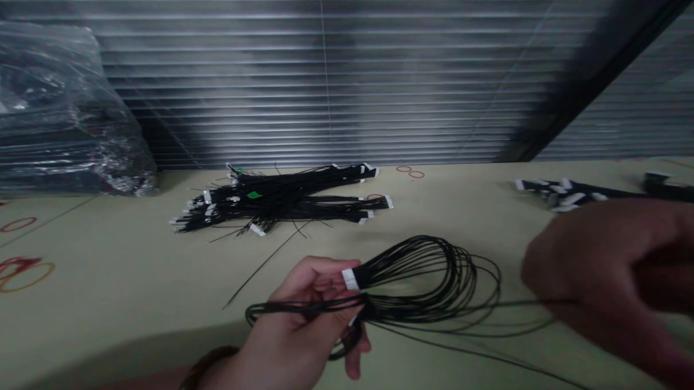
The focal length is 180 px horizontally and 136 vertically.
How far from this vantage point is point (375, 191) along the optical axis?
38.4 centimetres

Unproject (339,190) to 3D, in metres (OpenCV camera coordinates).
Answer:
(-0.017, -0.013, 0.377)

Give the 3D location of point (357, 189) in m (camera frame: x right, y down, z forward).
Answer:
(0.021, -0.015, 0.385)

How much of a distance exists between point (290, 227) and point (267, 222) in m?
0.039

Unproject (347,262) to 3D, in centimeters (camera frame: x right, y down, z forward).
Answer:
(0.0, 7.3, 15.0)

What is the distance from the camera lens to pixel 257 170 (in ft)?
1.486

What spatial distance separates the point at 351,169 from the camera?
40.4 centimetres

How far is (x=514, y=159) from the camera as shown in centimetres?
52.7

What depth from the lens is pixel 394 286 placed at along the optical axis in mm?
213

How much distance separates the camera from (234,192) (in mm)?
344

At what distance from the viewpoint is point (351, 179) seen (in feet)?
1.332

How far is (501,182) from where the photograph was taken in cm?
42.2

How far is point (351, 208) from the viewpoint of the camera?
0.319 metres
